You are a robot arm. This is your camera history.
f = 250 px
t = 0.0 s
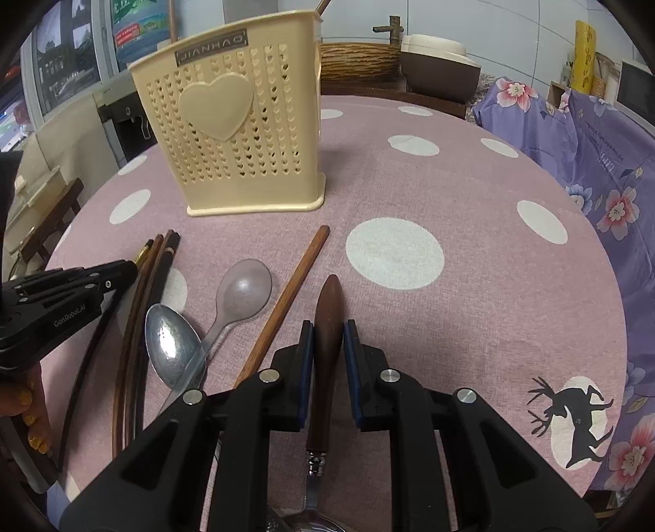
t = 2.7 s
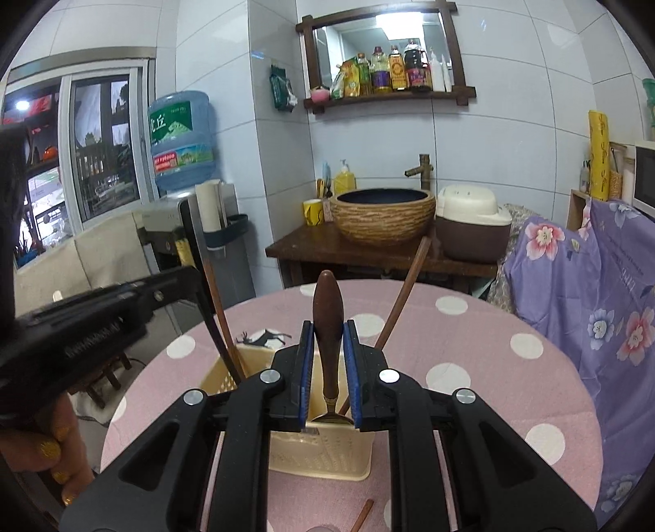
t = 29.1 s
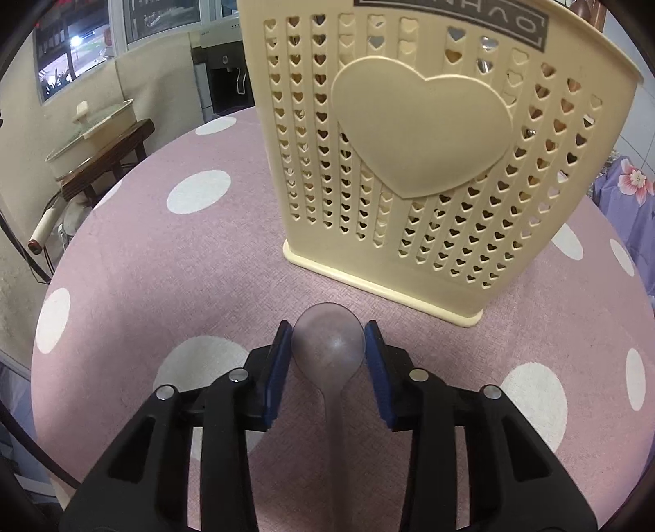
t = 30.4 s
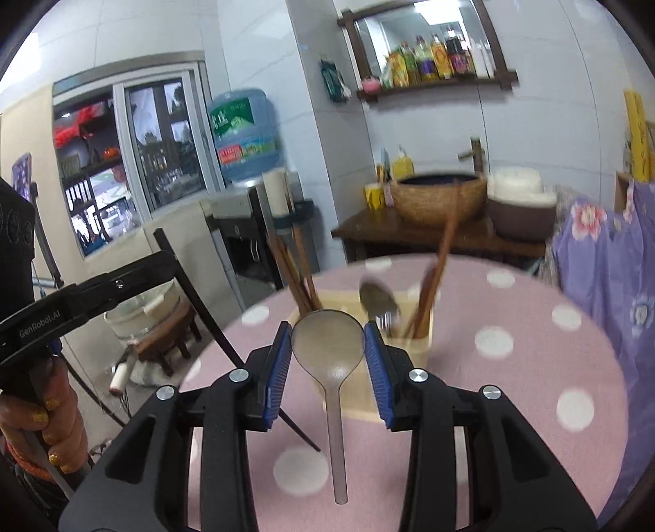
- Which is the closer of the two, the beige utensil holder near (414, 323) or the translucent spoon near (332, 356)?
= translucent spoon
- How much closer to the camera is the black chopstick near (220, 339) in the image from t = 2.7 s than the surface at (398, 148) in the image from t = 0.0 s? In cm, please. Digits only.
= 9.1
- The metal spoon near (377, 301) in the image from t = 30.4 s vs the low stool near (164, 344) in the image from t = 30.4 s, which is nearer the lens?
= metal spoon
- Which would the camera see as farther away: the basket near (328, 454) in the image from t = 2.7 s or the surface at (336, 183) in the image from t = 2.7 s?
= surface at (336, 183) in the image from t = 2.7 s
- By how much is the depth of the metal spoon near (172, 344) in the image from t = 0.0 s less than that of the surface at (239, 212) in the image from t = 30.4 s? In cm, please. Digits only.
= 81.9
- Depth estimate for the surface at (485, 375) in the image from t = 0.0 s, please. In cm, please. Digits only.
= 11.1
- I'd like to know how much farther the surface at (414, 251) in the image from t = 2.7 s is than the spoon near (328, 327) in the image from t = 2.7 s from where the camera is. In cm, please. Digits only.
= 61.6
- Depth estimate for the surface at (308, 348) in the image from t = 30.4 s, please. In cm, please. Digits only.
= 11.8
